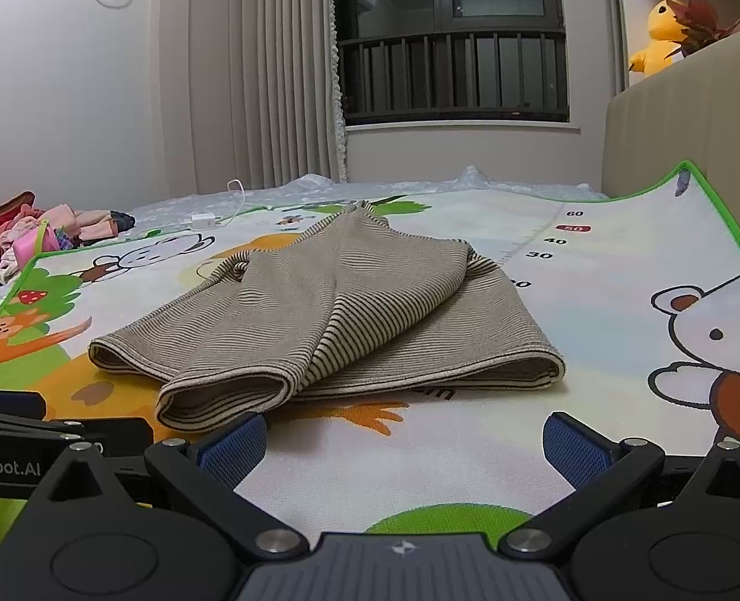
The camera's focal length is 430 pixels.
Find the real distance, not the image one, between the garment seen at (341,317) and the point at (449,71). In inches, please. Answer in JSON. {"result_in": 92.8}
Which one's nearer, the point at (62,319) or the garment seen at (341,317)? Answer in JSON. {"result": "garment seen at (341,317)"}
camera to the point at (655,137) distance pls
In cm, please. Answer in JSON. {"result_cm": 64.3}
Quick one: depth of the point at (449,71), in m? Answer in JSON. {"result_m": 2.146}
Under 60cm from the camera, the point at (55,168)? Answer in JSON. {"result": false}
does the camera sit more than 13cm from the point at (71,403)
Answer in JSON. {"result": true}
